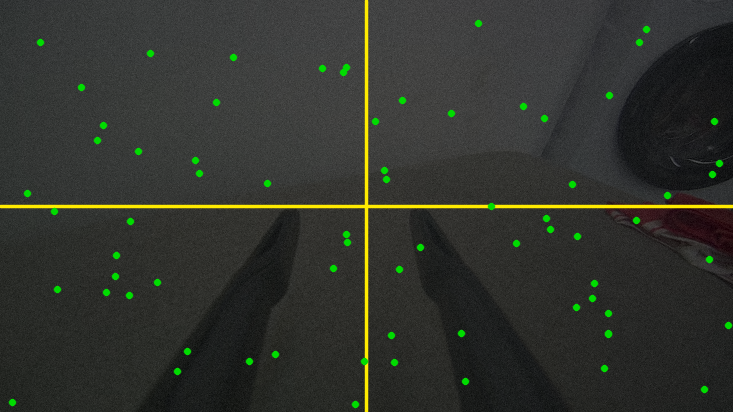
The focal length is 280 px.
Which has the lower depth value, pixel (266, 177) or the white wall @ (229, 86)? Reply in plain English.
Should be the white wall @ (229, 86).

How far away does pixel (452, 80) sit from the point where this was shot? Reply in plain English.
About 59.5 centimeters.

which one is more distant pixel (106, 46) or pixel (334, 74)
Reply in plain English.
Pixel (334, 74) is more distant.

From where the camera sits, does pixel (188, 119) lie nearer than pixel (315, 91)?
Yes

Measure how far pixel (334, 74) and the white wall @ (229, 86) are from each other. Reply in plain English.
roughly 15.9 centimeters

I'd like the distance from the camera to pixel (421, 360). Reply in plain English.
Its depth is about 15.3 centimeters.

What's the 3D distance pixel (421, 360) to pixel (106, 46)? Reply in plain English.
~42.3 centimeters

